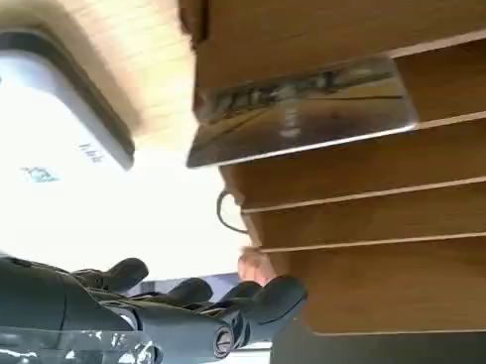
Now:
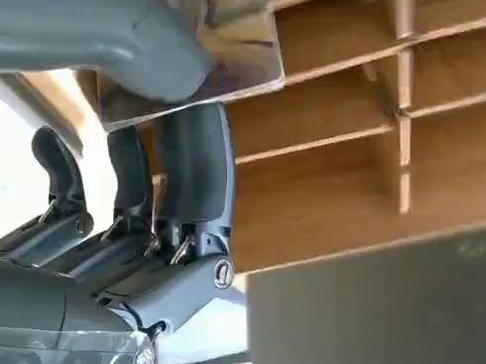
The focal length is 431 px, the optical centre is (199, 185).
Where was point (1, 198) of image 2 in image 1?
[39, 186]
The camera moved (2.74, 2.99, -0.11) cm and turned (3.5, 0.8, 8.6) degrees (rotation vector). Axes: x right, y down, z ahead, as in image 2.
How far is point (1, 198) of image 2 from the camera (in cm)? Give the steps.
In image 1: (39, 186)
Lens distortion: small
With the camera's turn undone = (39, 186) rotated by (-3.5, -0.8, -8.6) degrees = (35, 237)
Disparity in y = 237 − 198 = 39 px
Pixels from centre = 237 − 185 = 52 px
Depth = (focal length × move down − pixels from centre × move ahead) / disparity = (431 × 2.99 − 52 × (-0.11)) / 39 = (1288.69 − (-5.72)) / 39 = 1294.41 / 39 = 33.2 cm
